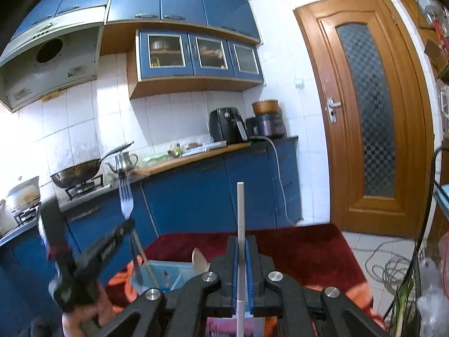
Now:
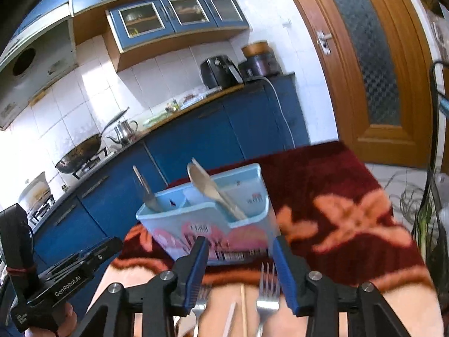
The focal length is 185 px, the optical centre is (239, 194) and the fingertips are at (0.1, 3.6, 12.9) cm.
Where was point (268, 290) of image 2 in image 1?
out of view
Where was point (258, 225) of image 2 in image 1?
[247, 319]
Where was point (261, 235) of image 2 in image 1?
[249, 325]
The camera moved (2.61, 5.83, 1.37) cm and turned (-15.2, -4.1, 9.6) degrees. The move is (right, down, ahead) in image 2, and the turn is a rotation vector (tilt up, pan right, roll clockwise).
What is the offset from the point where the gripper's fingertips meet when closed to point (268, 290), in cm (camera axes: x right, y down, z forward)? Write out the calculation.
In image 1: out of view, so can't triangulate
Estimated depth ≈ 19.4 cm
Right of the camera ≈ 3.4 cm
Down from the camera ≈ 11.2 cm
From the fingertips = (right, down, depth) − fingertips = (3.4, 11.2, 19.4) − (0.1, 3.6, 12.9) = (3.3, 7.6, 6.5) cm
Between the fingers? no
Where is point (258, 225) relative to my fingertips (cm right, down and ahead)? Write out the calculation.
In image 1: (247, 319)
Lens distortion: too large to triangulate
Estimated depth ≈ 20.9 cm
Right of the camera = (x − centre x) × depth / focal length = (258 − 239) × 20.9 / 185 = 2.1 cm
Down from the camera = (y − centre y) × depth / focal length = (225 − 194) × 20.9 / 185 = 3.5 cm
From the fingertips = (right, down, depth) − fingertips = (2.1, 3.5, 20.9) − (0.1, 3.6, 12.9) = (2.0, -0.1, 8.0) cm
Between the fingers? no
